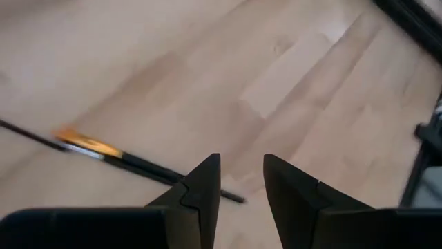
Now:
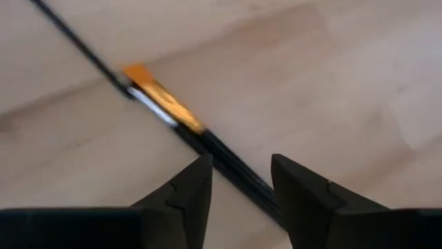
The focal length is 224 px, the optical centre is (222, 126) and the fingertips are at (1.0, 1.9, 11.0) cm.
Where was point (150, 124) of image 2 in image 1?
[86, 163]
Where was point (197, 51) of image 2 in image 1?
[103, 107]
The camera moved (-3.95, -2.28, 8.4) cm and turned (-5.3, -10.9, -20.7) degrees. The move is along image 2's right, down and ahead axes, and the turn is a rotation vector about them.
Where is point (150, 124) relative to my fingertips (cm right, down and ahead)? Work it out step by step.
Match in image 1: (86, 163)
Lens distortion: small
With the camera's turn undone = (86, 163) rotated by (5.3, 10.9, 20.7) degrees = (138, 102)
Shift in y = 102 - 124 = -22 px
Pixels from centre = 102 - 126 = -24 px
Depth = (focal length * move down - pixels from centre * move ahead) / shift = (224 * (-2.28) - (-24) * 8.4) / (-22) = (-510.72 - (-201.6)) / (-22) = -309.12 / (-22) = 14.1 cm
Right of the camera = (x - centre x) * depth / focal length = (150 - 222) * 14.1 / 224 = -4.5 cm
Down from the camera = (y - centre y) * depth / focal length = (124 - 126) * 14.1 / 224 = -0.1 cm
From the fingertips = (right, down, depth) - fingertips = (-4.5, -0.1, 14.1) - (1.0, 1.9, 11.0) = (-5.5, -2.0, 3.1) cm
Would the fingertips close on that exact spot? no
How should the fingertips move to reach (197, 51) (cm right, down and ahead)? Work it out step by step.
Match in image 1: (103, 107)
Lens distortion: small
With the camera's turn undone = (103, 107) rotated by (5.3, 10.9, 20.7) degrees = (167, 57)
Shift in x = 167 - 197 = -30 px
Pixels from centre = 167 - 222 = -55 px
Depth = (focal length * move right - pixels from centre * move ahead) / shift = (224 * (-3.95) - (-55) * 8.4) / (-30) = (-884.8 - (-462)) / (-30) = -422.8 / (-30) = 14.1 cm
Right of the camera = (x - centre x) * depth / focal length = (197 - 222) * 14.1 / 224 = -1.6 cm
Down from the camera = (y - centre y) * depth / focal length = (51 - 126) * 14.1 / 224 = -4.7 cm
From the fingertips = (right, down, depth) - fingertips = (-1.6, -4.7, 14.1) - (1.0, 1.9, 11.0) = (-2.6, -6.6, 3.1) cm
Would the fingertips close on that exact spot? no
